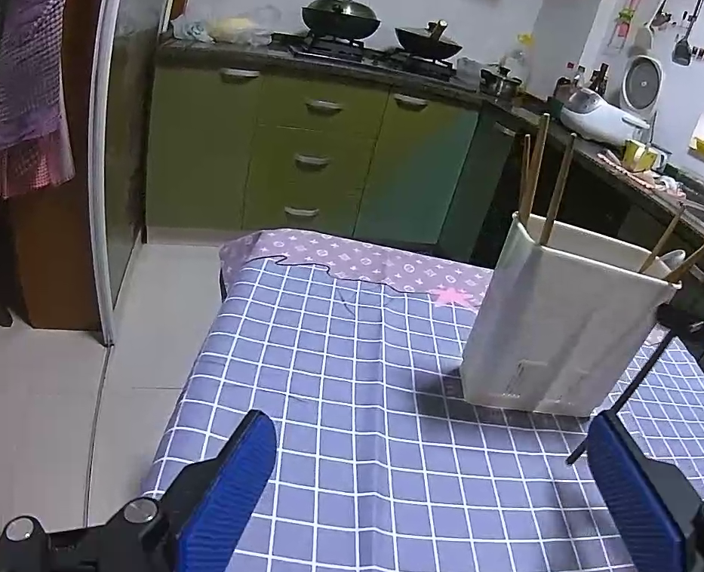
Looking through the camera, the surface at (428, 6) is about 194 cm away.
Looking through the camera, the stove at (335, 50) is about 172 cm away.
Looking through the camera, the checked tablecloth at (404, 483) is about 30 cm away.
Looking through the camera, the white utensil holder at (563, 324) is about 32 cm away.
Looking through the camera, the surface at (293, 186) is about 180 cm away.
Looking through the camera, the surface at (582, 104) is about 147 cm away.
